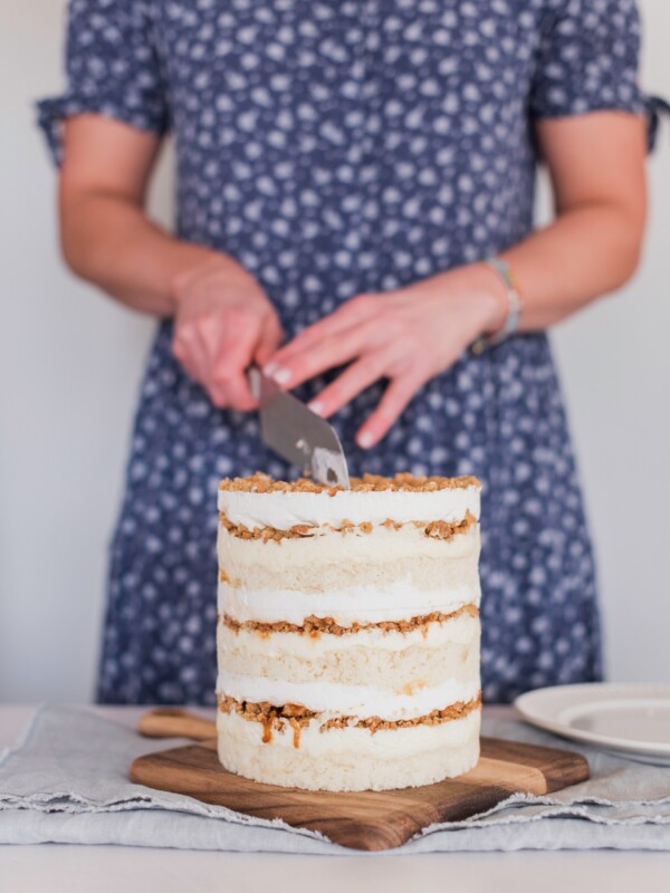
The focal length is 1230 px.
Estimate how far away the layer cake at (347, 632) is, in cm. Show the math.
Opposite edges: (353, 479), (351, 791)
Real size: about 19.6 cm
Size in pixels = sqrt((353 - 351)^2 + (791 - 479)^2) = 312 px
Depth = focal length * real size / size in pixels = 1230 * 19.6 / 312 = 77.3 cm
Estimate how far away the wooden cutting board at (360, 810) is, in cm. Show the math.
Opposite edges: (138, 733), (590, 773)
Real size: about 28.5 cm
Size in pixels = sqrt((590 - 138)^2 + (773 - 733)^2) = 454 px
Depth = focal length * real size / size in pixels = 1230 * 28.5 / 454 = 77.2 cm
